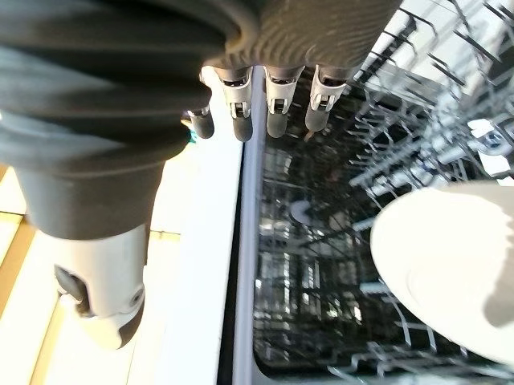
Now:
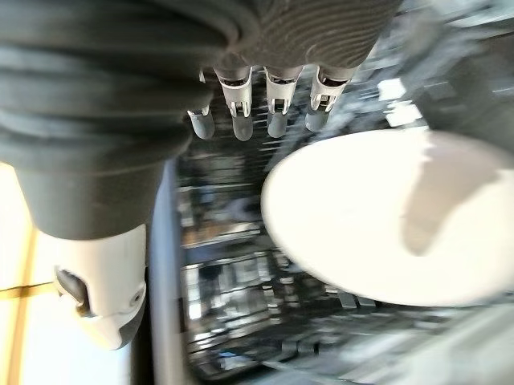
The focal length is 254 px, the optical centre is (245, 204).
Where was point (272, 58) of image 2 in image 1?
on the gripper
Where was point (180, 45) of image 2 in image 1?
on the gripper
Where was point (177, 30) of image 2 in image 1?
on the gripper
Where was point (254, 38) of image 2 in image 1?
on the gripper
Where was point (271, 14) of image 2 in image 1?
on the gripper
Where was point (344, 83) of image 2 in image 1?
on the gripper
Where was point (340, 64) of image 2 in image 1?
on the gripper
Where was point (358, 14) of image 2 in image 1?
on the gripper
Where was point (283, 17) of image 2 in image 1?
on the gripper
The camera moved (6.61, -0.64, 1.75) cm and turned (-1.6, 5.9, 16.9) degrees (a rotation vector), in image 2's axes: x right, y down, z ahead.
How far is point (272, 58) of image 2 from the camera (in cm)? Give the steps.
Match in image 1: it moves with the camera, so can't triangulate
Estimated depth ≈ 7.6 cm
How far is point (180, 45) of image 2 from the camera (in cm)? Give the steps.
Match in image 1: it moves with the camera, so can't triangulate
Estimated depth ≈ 5.0 cm
